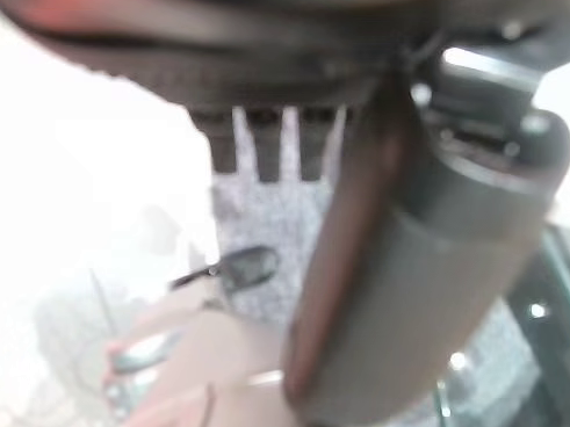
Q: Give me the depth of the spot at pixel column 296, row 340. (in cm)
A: 9.1 centimetres
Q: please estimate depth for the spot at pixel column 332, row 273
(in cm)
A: 7.0 centimetres
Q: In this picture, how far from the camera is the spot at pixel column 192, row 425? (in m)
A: 0.140 metres
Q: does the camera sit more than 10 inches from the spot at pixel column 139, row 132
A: yes
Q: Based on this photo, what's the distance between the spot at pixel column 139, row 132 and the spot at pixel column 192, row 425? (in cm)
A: 59.1 centimetres
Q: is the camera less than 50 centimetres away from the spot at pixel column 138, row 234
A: no
